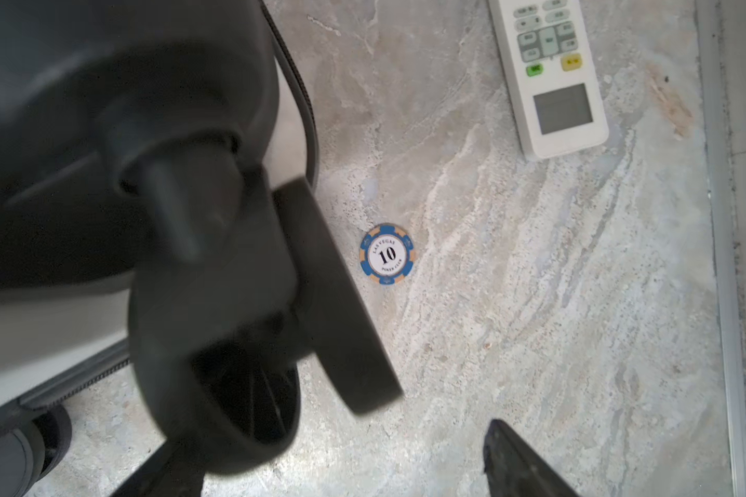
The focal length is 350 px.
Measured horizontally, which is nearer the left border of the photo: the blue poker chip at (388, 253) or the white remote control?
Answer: the blue poker chip
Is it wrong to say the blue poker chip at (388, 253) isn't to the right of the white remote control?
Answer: no
